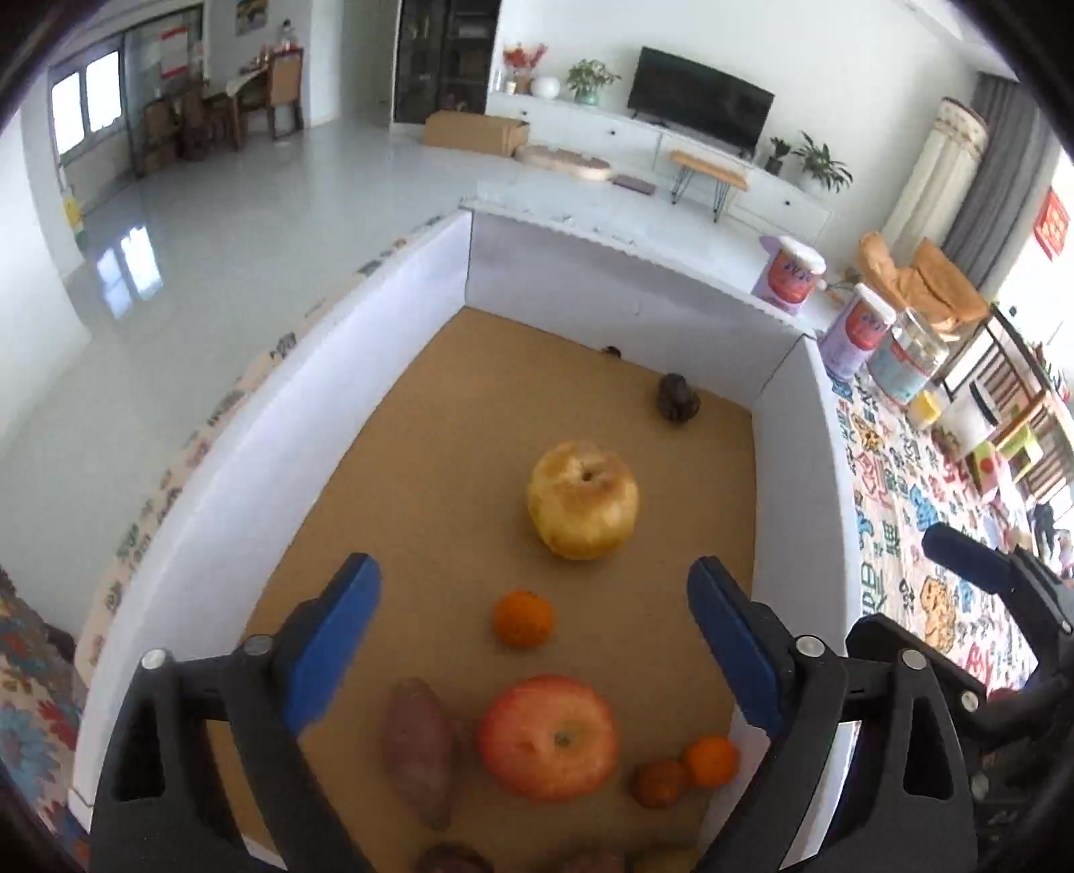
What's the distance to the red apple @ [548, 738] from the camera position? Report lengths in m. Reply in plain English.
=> Relative to the camera, the red apple @ [548, 738] sits at a depth of 0.137 metres.
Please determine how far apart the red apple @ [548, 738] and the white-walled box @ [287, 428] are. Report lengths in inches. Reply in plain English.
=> distance from the red apple @ [548, 738] to the white-walled box @ [287, 428] is roughly 7.4 inches
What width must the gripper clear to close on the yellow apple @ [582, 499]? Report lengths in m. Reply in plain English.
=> The estimated width of the yellow apple @ [582, 499] is 0.062 metres.
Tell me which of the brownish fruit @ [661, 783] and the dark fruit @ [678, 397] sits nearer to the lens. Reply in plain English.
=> In the comparison between the brownish fruit @ [661, 783] and the dark fruit @ [678, 397], the closer to the camera is the brownish fruit.
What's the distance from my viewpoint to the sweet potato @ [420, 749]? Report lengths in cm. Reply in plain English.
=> The sweet potato @ [420, 749] sits 14.0 centimetres from the camera.
